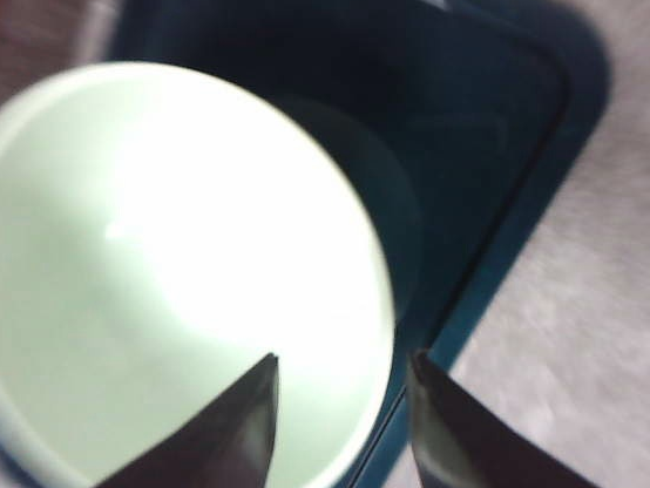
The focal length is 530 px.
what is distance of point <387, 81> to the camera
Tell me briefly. Point <387, 81> sits about 0.174 meters away.
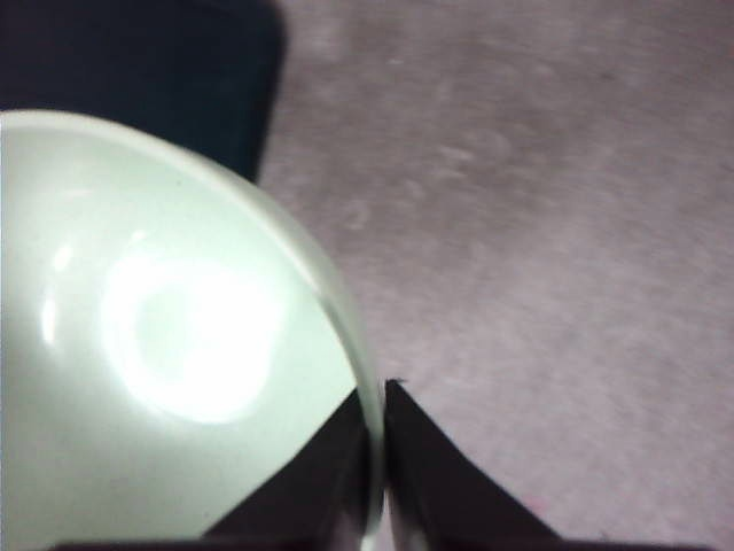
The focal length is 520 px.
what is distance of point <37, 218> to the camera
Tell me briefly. Point <37, 218> sits about 0.133 meters away.
